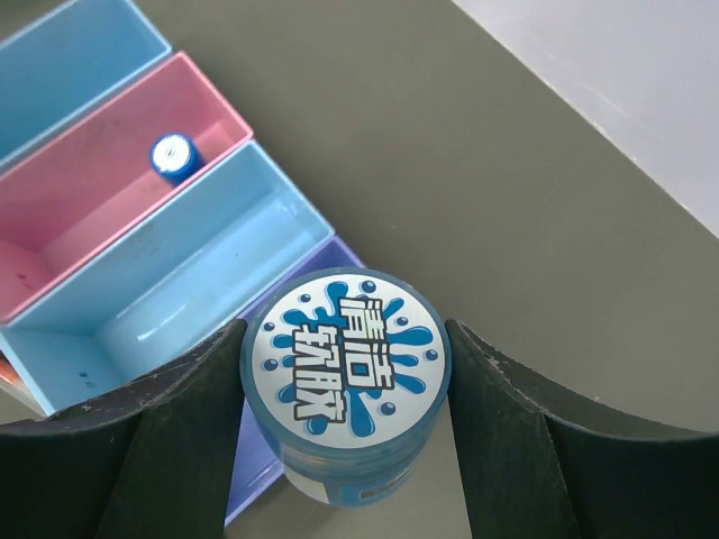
the round blue reel seen at (346, 387) distance from viewpoint (meters): 0.123
the pink bin seen at (107, 185) distance from viewpoint (meters): 0.301
the light blue bin seen at (180, 280) distance from viewpoint (meters): 0.302
the spot at pixel (153, 245) distance from viewpoint (meters): 0.261
the spot at pixel (66, 249) distance from viewpoint (meters): 0.306
